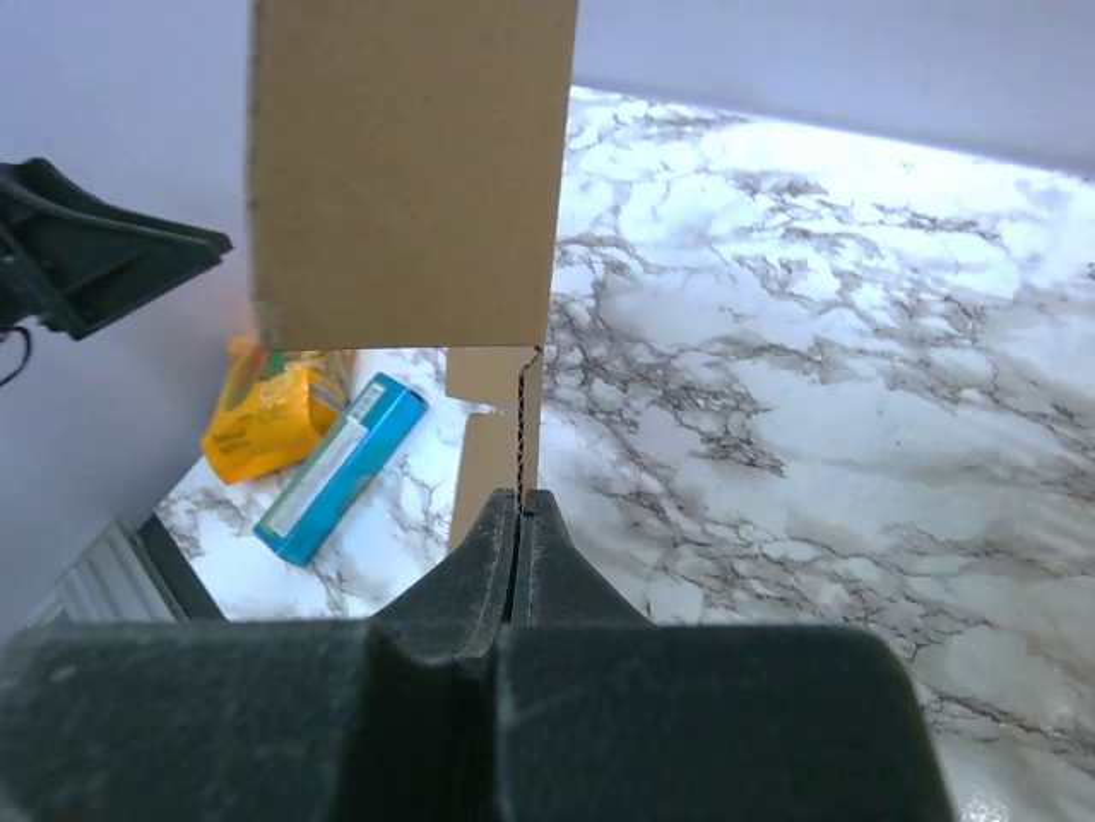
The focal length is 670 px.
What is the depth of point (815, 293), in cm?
55.0
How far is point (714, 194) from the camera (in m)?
0.65
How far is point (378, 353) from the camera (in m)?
0.72
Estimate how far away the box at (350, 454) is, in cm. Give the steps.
Physical span ≈ 18.4 cm
Endpoints: (274, 552), (403, 388)
Apparent span = √((403 - 274)² + (552 - 388)²) = 209 px
Distance from the camera = focal length · physical span / apparent span = 670 · 18.4 / 209 = 59.0 cm
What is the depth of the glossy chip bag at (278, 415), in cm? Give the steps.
Physical span ≈ 12.0 cm
Endpoints: (218, 406), (333, 424)
Apparent span = √((333 - 218)² + (424 - 406)²) = 116 px
Distance from the camera = focal length · physical span / apparent span = 670 · 12.0 / 116 = 69.3 cm
